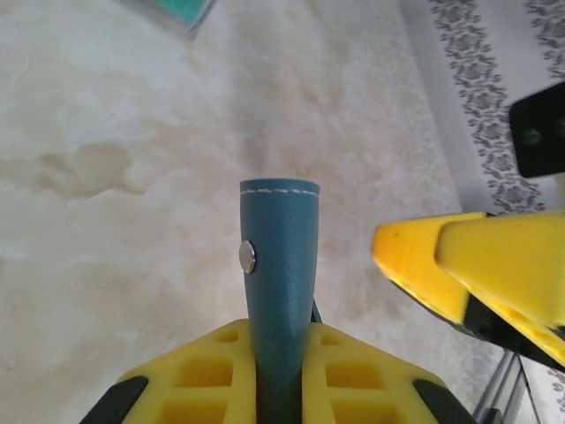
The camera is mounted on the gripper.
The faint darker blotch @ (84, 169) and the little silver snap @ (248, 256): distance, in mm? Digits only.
124
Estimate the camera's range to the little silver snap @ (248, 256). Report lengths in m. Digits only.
0.067
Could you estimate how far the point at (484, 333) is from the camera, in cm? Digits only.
16.8
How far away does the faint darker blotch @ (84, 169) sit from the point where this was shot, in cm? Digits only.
15.6
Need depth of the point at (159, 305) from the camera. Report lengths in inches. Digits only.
6.5
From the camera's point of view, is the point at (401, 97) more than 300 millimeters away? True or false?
True
